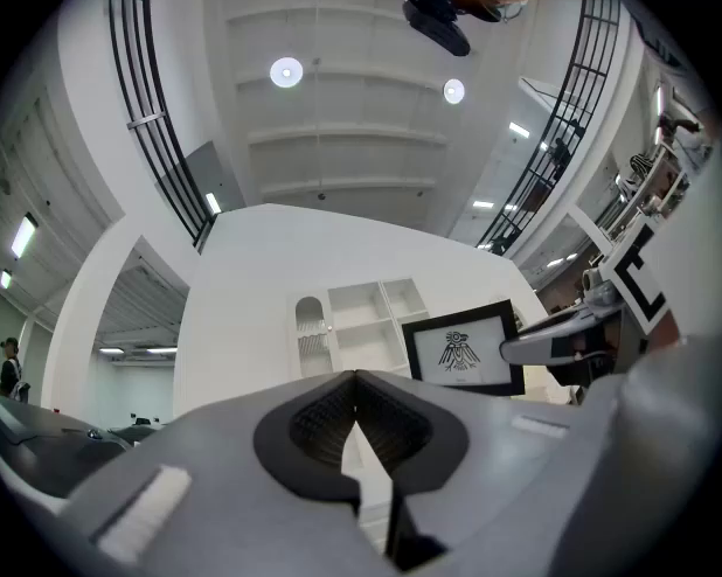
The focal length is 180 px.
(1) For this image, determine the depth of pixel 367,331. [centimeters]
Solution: About 126.9 cm.
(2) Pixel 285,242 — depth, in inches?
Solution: About 72.7 in.
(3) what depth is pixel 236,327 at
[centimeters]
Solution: About 126.1 cm.
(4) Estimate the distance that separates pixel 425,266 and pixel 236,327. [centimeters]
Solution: About 191.6 cm.
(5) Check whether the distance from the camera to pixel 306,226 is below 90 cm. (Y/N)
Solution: N.
